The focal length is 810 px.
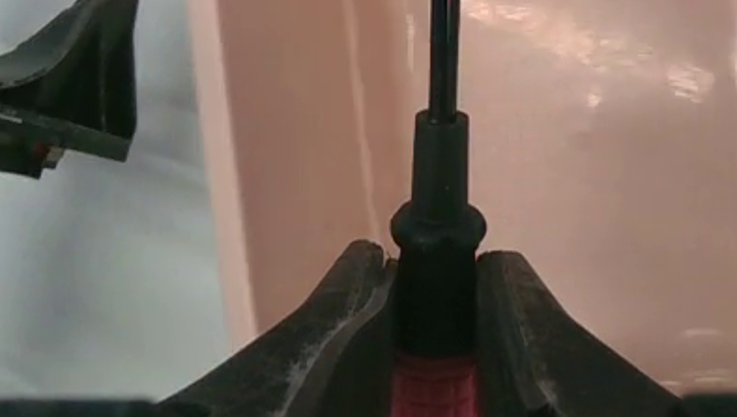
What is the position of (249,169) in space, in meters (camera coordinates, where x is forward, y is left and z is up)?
(0.252, 0.035, 0.012)

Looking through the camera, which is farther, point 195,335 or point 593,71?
point 195,335

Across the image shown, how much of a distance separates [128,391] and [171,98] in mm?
157

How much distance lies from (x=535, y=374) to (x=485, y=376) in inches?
0.93

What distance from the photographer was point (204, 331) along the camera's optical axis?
16.75 inches

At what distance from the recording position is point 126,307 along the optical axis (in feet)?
1.44

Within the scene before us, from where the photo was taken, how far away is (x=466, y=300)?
0.422 ft

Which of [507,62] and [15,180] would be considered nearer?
[507,62]

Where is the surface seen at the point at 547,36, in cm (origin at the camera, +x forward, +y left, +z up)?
(33.9, -7.8, 7.4)

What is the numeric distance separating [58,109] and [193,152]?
0.10 m

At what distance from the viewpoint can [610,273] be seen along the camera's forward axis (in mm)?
344

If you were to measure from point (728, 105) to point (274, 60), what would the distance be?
0.612 feet

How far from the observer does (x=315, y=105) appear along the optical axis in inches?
11.75

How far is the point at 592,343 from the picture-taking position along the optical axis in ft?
0.31

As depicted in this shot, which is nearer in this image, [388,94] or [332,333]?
[332,333]

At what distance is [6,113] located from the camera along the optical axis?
11.82 inches

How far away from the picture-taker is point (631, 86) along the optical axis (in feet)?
1.08

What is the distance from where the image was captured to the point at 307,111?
0.29m

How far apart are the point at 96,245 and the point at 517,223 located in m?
0.22

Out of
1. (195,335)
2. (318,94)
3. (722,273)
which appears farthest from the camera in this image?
(195,335)

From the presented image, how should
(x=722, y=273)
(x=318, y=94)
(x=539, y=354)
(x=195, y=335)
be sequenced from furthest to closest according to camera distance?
(x=195, y=335)
(x=722, y=273)
(x=318, y=94)
(x=539, y=354)

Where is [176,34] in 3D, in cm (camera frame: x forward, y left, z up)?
(40.8, 9.4, 8.7)

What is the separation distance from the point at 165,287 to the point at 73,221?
0.06 m
